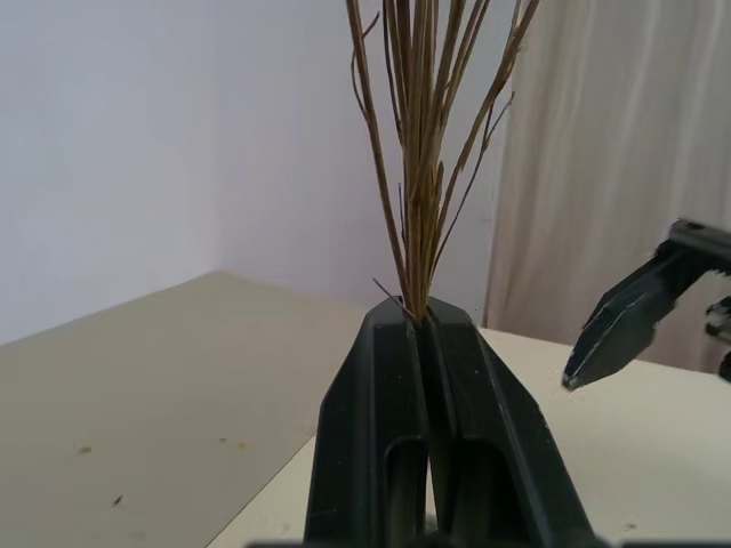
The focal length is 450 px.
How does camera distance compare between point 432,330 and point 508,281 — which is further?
point 508,281

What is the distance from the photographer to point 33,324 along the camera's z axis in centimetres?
53.0

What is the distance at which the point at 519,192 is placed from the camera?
1140 mm

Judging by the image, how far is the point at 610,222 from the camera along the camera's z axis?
41.14 inches

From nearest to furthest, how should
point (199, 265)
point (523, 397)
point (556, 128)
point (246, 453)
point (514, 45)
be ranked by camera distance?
point (523, 397) → point (514, 45) → point (246, 453) → point (199, 265) → point (556, 128)

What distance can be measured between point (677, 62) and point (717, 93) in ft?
0.33

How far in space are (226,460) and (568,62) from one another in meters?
1.09

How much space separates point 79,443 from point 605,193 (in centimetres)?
109.4

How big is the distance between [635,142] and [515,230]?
32.8 centimetres

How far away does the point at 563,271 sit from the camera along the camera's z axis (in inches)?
44.25

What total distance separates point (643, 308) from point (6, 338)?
0.61 metres

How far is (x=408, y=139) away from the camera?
3.18 inches

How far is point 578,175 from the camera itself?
3.481ft

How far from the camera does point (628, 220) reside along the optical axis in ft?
3.37

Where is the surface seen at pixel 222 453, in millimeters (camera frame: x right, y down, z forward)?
(-111, 139, 347)

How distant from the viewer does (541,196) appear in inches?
43.82

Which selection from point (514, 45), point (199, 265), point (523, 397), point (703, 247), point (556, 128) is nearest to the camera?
point (523, 397)

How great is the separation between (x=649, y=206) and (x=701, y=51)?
12.49 inches

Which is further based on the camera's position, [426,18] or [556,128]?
[556,128]

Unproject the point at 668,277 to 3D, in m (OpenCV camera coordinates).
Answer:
(0.130, 0.001, 0.191)

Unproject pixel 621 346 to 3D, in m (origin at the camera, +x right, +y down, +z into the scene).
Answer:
(0.108, 0.030, 0.188)

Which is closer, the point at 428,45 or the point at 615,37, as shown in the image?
the point at 428,45

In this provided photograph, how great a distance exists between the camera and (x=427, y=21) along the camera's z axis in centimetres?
7.6
